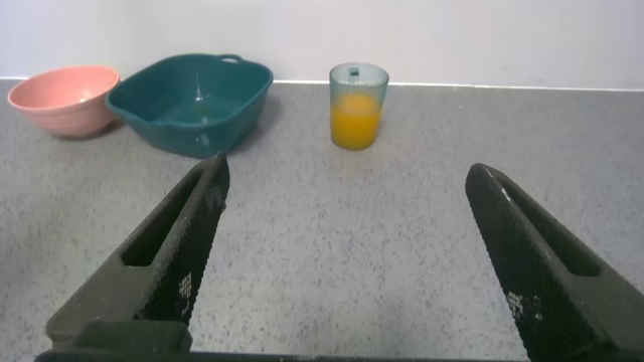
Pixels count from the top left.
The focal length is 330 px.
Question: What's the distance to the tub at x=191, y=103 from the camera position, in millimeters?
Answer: roughly 589 mm

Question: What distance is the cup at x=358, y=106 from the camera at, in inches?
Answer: roughly 17.8 in

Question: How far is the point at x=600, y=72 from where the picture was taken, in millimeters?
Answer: roughly 667 mm

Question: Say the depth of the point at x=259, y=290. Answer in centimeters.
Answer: roughly 33.2 cm

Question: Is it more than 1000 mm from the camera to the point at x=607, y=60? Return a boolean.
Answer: false

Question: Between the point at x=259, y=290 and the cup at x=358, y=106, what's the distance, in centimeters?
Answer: roughly 27.3 cm

